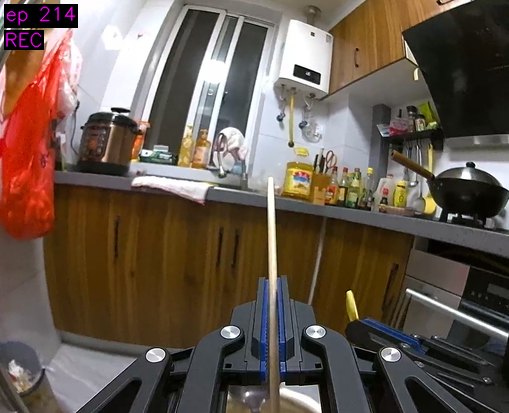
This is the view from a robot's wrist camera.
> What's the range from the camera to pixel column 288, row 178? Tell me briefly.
The camera is 55in from pixel column 288, row 178.
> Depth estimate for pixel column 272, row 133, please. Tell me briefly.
About 59in.
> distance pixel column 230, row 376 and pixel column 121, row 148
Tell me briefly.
I get 43in.
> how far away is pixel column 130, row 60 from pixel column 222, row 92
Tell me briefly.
27in
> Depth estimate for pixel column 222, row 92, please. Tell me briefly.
I'd say 62in.
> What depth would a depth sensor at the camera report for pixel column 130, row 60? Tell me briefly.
The camera is 44in from pixel column 130, row 60.
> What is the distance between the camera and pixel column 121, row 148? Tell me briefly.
It's 37in away.
